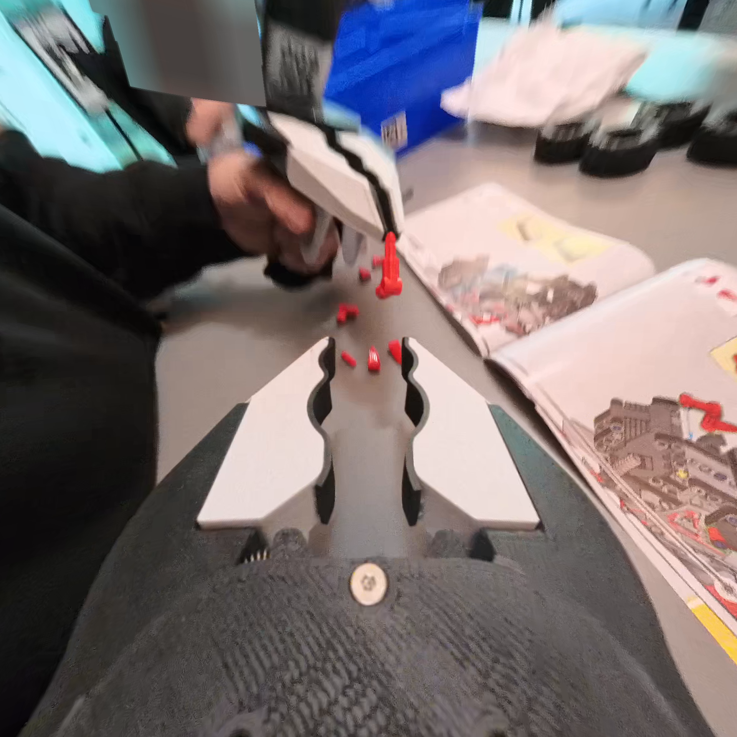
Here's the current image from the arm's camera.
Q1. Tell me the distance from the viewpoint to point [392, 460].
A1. 17.7 cm

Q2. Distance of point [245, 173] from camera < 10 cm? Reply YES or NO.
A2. NO

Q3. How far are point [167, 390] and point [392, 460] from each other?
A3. 20.5 cm

